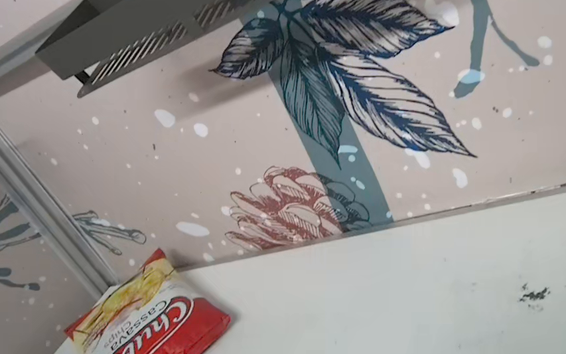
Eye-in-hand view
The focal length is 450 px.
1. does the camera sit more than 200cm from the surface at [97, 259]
no
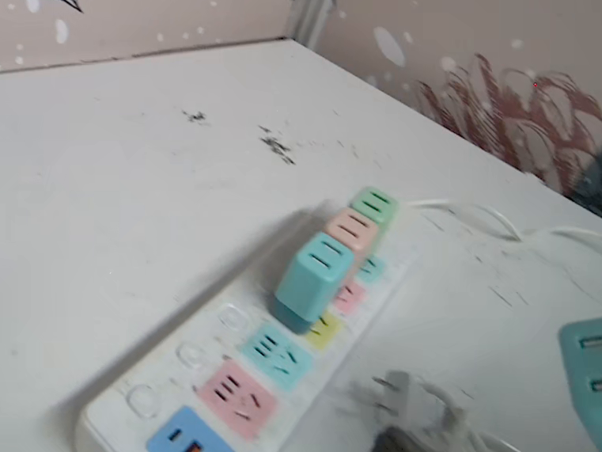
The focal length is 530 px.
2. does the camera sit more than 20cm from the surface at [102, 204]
yes
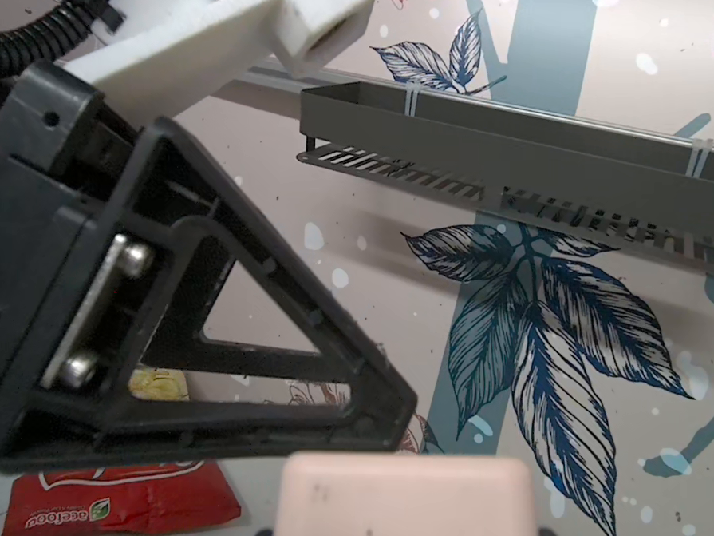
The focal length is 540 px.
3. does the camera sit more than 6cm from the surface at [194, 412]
yes
